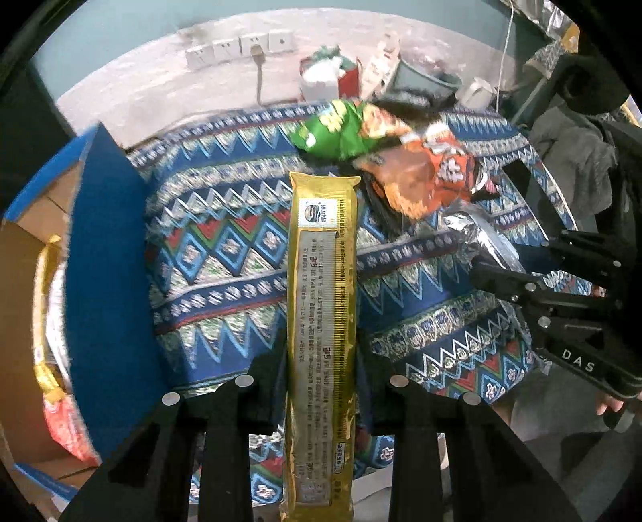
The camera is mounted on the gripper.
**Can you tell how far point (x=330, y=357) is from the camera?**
101 mm.

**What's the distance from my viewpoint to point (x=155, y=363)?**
161 mm.

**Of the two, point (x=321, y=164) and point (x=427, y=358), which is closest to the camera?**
Point (x=427, y=358).

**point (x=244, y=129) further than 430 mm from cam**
No.

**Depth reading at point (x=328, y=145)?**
217 mm.

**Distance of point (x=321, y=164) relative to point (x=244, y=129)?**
103 mm.

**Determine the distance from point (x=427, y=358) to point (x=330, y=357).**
138 mm.

